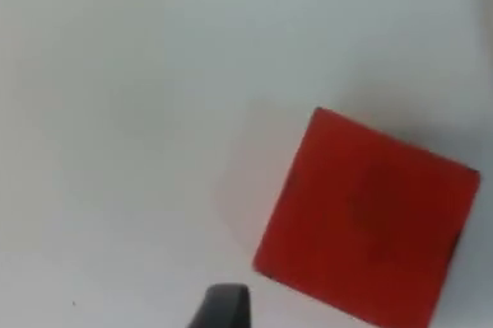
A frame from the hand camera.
(1) Planning a pinch grasp: is the red cube narrower than the 0.1 meters finger gap?
Solution: Yes.
(2) Could you estimate how far the red cube is from the camera? (Unit: metres)
Solution: 0.208 meters.
